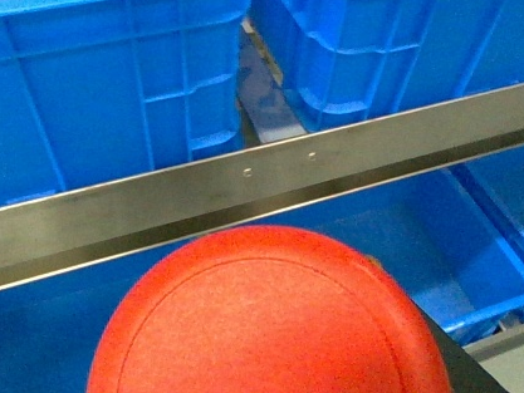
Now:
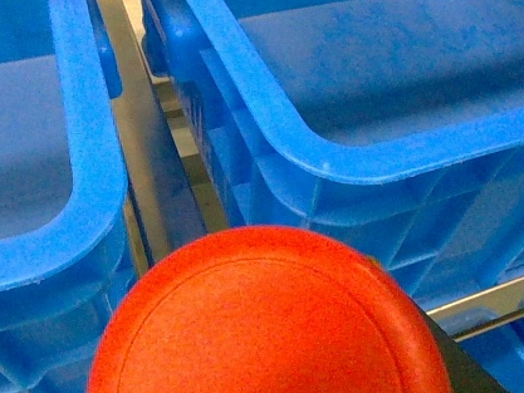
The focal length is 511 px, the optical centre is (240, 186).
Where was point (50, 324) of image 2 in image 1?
[212, 41]
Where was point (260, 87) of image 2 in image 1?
out of view
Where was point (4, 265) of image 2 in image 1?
out of view
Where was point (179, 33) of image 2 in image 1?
out of view
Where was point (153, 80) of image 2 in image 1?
out of view
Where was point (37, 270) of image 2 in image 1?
out of view
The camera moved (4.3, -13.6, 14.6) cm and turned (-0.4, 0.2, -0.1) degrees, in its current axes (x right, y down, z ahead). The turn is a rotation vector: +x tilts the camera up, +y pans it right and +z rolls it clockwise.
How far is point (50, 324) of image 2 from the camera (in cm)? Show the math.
Match in image 1: (212, 41)
Lens distortion: small
Without the rotation = (212, 41) rotated by (0.4, -0.2, 0.1) degrees = (210, 37)
Shift in y = 37 - 324 = -287 px
Pixels from centre = 37 - 186 = -149 px
Depth = (focal length * move down - pixels from centre * move ahead) / shift = (511 * (-13.6) - (-149) * 14.6) / (-287) = (-6949.6 - (-2175.4)) / (-287) = -4774.2 / (-287) = 16.6 cm
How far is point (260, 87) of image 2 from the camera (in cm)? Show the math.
Match in image 1: out of view, so can't triangulate
Estimated depth ≈ 17.2 cm
